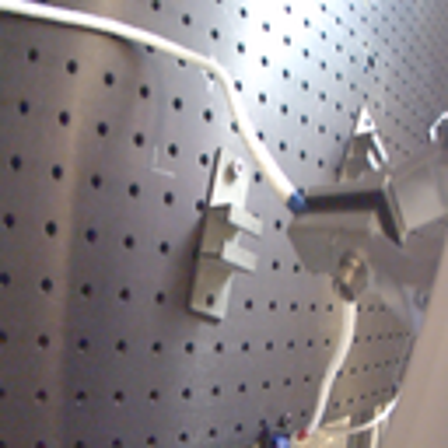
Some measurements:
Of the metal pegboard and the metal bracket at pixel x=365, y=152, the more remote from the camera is the metal bracket.
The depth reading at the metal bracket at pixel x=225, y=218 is 234 mm.
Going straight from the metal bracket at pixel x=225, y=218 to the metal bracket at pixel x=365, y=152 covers 176 mm.
